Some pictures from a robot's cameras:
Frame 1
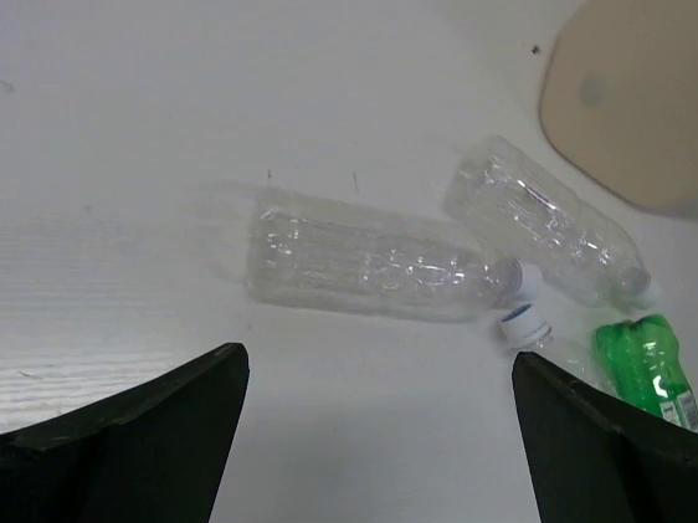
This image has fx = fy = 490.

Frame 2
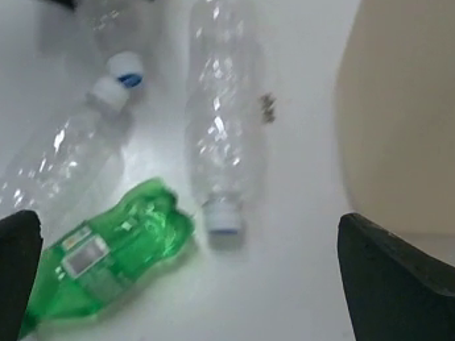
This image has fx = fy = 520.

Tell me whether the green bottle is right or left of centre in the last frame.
Left.
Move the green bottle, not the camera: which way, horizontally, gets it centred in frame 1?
Left.
